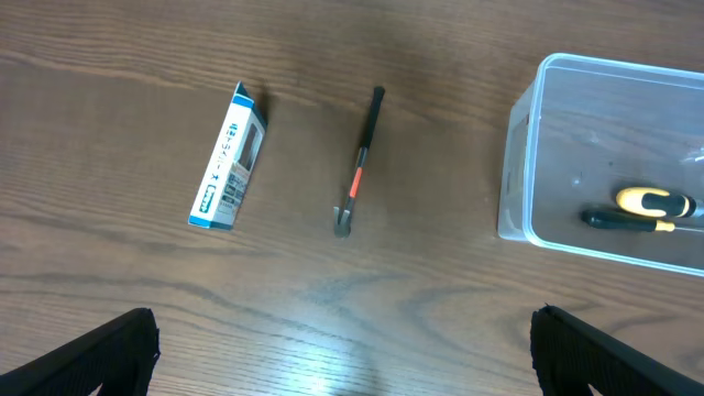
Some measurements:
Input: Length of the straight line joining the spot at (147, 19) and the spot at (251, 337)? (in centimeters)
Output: 41.9 cm
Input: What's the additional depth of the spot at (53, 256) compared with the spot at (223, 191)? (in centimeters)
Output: 6.2 cm
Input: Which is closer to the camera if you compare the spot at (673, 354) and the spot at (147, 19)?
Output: the spot at (673, 354)
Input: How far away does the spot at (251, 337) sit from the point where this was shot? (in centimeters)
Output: 39.1 cm
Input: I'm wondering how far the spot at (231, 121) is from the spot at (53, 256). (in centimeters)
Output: 27.4 cm
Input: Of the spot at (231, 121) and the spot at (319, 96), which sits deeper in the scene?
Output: the spot at (319, 96)
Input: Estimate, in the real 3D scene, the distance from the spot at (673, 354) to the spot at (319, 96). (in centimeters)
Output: 48.9 cm
